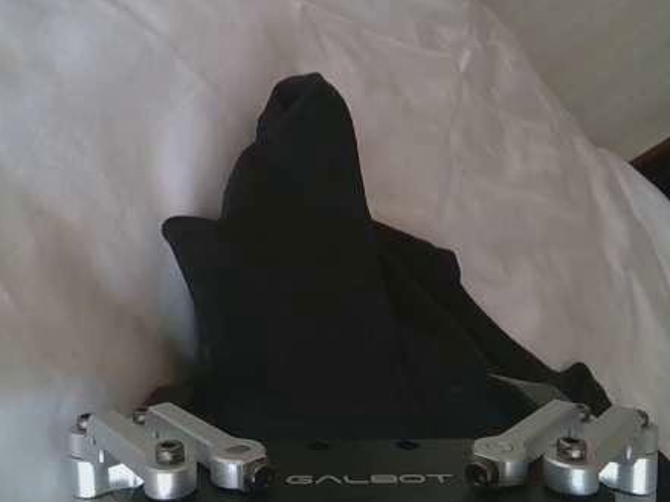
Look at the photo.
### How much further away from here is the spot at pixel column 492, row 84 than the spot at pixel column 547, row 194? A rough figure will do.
15 centimeters

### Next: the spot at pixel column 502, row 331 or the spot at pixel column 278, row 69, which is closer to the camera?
The spot at pixel column 278, row 69

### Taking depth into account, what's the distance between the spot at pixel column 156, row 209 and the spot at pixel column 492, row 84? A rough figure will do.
73 centimeters

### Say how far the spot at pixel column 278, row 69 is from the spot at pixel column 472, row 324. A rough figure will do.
18 centimeters

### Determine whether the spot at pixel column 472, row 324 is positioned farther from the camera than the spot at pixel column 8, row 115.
Yes

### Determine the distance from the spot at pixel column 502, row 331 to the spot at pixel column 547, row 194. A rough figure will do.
36 centimeters

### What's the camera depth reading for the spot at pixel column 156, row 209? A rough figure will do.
21 centimeters

